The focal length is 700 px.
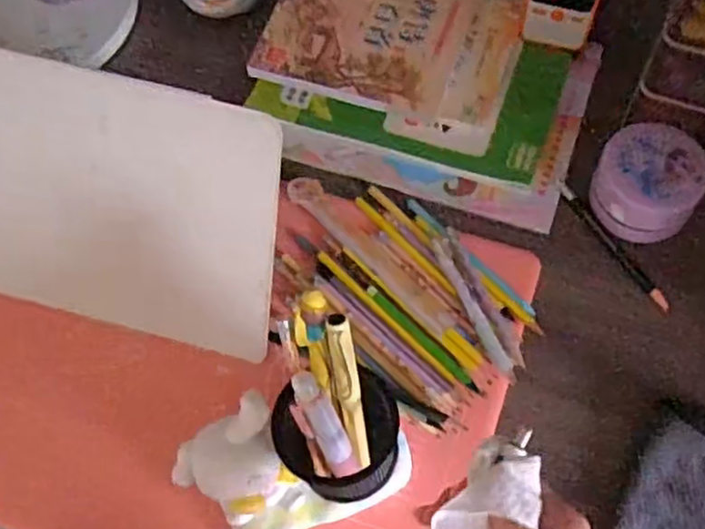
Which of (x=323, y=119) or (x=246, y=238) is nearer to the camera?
(x=246, y=238)

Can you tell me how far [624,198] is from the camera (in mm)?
534

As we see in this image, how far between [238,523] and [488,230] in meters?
0.299

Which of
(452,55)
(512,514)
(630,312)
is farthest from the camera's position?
(452,55)

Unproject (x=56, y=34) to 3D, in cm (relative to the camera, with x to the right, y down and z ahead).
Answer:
(-27.9, -21.8, 70.8)

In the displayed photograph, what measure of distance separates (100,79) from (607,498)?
0.448 m

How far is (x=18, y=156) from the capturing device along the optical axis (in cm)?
53.4

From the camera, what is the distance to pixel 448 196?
593mm

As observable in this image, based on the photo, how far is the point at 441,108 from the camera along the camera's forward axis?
0.601 metres

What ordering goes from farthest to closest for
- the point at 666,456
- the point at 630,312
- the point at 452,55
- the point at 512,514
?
the point at 452,55 → the point at 630,312 → the point at 666,456 → the point at 512,514

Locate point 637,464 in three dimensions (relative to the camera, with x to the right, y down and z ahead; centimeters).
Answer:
(20.1, 14.1, 47.3)

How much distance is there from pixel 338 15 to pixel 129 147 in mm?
237

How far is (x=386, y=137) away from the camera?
0.613 m

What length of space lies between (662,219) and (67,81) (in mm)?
438

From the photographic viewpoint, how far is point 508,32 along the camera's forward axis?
0.640m

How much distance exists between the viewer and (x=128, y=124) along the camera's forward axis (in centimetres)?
50.1

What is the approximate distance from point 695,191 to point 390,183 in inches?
9.53

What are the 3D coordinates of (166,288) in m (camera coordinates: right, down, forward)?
(-0.138, 0.018, 0.538)

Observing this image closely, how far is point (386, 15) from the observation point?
2.065ft

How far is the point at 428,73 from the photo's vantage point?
0.606 m

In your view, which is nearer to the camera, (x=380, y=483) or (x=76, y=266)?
(x=380, y=483)

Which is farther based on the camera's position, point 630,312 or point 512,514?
point 630,312

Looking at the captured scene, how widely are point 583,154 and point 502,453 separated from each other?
1.187 ft
